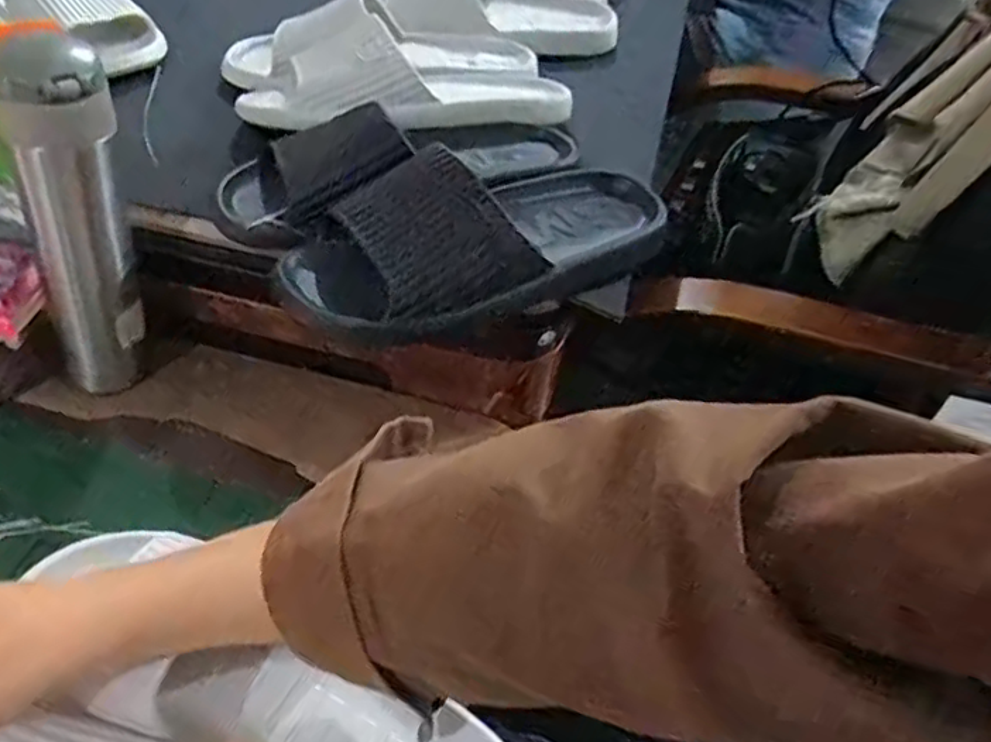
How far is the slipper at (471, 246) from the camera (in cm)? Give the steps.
Edge pixels: (281, 300), (646, 186)
Physical size parallel to the image plane: about 23.7 cm
Apparent size = sqrt((646 - 281)^2 + (300 - 186)^2) = 382 px
Focal length: about 790 px
Depth = focal length * physical size / apparent size = 790 * 23.7 / 382 = 49.0 cm
